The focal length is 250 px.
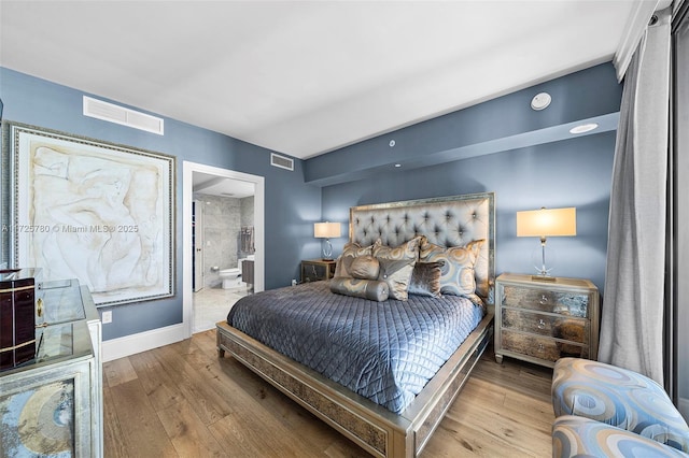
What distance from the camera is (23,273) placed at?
3.34 ft

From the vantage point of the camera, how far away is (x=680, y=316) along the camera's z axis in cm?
134

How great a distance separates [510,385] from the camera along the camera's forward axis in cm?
195

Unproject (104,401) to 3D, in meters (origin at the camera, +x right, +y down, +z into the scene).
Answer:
(-1.69, 1.22, 1.79)

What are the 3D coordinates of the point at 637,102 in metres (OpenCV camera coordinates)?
(1.67, -0.72, 1.44)

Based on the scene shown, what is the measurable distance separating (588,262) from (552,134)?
116 cm

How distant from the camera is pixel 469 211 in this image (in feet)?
9.05

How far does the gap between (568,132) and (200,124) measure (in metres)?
3.59

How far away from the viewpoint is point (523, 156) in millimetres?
2504

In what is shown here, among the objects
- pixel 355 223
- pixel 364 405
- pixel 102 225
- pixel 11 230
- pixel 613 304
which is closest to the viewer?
pixel 364 405

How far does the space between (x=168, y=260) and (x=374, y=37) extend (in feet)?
9.21

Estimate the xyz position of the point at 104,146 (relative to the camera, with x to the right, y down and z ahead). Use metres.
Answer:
(-2.20, -0.76, 2.33)

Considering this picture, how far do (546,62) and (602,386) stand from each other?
202 cm

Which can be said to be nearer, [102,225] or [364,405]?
[364,405]

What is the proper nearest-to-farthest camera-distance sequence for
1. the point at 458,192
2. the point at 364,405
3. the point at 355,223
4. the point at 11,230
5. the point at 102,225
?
the point at 364,405
the point at 11,230
the point at 102,225
the point at 458,192
the point at 355,223

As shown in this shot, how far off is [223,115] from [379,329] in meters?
2.56

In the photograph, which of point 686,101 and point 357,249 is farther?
point 357,249

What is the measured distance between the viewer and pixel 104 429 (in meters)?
1.52

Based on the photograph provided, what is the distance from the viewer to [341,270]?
2.84m

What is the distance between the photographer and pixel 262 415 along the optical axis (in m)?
1.64

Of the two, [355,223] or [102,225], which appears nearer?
[102,225]

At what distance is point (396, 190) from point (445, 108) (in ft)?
4.04

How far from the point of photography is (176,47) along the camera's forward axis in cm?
169
